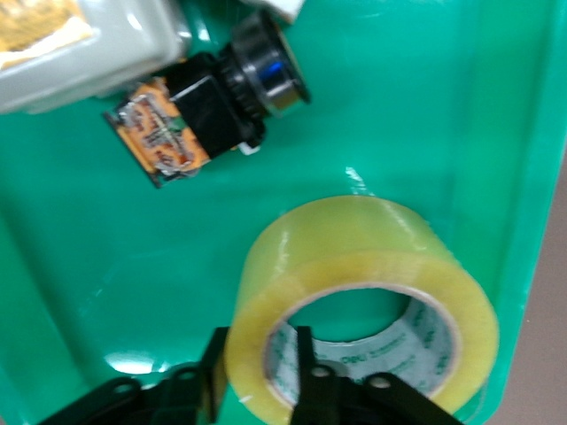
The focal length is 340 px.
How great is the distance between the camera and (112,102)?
0.457 ft

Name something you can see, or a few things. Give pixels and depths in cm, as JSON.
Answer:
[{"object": "green tray", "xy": [79, 265], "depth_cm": 17.2}]

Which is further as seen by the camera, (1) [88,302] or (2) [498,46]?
(1) [88,302]

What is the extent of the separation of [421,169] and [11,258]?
19.8 centimetres

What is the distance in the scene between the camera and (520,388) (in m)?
0.222

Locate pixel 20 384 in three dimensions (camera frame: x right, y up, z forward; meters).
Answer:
(-0.135, -0.086, 0.174)

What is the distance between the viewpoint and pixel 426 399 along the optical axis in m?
0.100

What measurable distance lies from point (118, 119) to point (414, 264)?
11.1 centimetres

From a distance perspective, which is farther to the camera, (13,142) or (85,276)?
(85,276)

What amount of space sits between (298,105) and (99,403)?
11.3cm

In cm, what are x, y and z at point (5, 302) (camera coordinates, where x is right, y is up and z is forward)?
(-13.5, -4.1, 16.3)

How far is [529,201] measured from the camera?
0.135 metres

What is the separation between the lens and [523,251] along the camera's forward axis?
144 mm

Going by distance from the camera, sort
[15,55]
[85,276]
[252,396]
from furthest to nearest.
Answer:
[85,276] > [252,396] > [15,55]

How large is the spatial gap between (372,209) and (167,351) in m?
0.144

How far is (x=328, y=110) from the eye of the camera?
0.143m

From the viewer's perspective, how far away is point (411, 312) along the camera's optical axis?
179mm

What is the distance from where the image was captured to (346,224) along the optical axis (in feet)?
0.431
